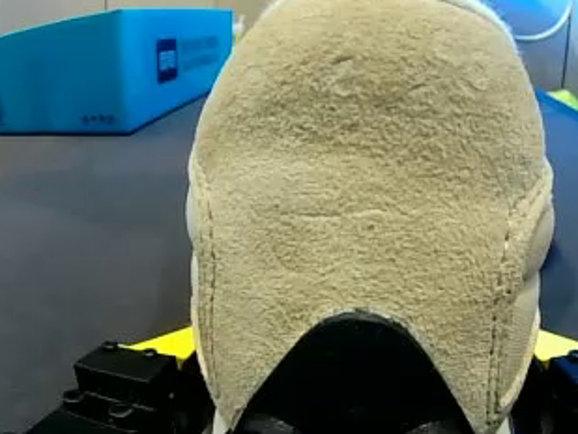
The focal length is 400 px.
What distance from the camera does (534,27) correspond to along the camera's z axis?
1632mm

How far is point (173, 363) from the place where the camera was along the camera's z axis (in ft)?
0.299

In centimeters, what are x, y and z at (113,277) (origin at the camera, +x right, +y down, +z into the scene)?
(-9.2, 3.3, 19.0)

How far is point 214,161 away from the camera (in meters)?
0.081

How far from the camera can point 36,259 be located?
0.665 ft

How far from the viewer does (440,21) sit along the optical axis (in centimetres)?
6.5

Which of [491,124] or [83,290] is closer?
[491,124]

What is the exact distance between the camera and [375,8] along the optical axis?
0.066 m

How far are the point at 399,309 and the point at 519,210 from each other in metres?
0.031

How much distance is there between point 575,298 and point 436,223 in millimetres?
142

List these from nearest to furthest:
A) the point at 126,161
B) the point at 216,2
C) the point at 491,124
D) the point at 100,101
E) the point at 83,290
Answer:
1. the point at 491,124
2. the point at 83,290
3. the point at 126,161
4. the point at 100,101
5. the point at 216,2

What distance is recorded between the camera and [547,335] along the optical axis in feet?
0.294

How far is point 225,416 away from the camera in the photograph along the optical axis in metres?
0.082

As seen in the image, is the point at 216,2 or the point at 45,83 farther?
the point at 216,2

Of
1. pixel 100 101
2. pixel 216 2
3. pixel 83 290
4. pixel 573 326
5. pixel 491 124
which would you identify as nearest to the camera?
pixel 491 124

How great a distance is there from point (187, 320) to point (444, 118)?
13.6 cm

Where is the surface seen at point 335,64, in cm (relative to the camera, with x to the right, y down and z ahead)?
(0.8, -2.8, 6.9)

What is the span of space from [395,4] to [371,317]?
0.193 feet

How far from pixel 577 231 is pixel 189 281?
23.2cm

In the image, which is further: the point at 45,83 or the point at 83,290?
the point at 45,83

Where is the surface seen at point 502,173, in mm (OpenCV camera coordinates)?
(41, -8, 68)

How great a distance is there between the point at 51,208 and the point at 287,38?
10.34 inches

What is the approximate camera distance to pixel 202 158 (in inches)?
3.29
